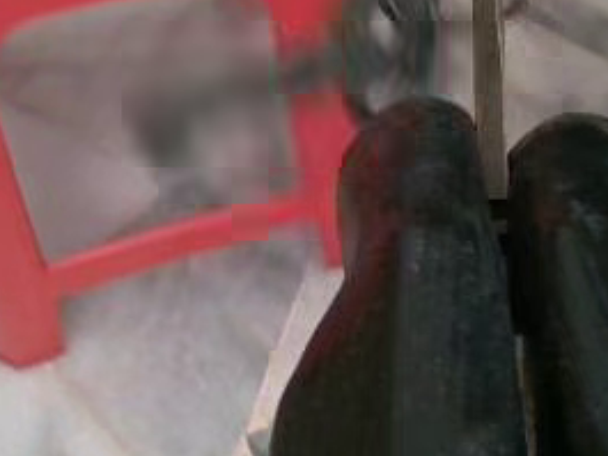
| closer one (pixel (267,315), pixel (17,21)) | pixel (17,21) |
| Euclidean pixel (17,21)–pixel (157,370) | 0.399 m |
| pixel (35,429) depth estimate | 0.805 m |
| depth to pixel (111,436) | 0.800 m |
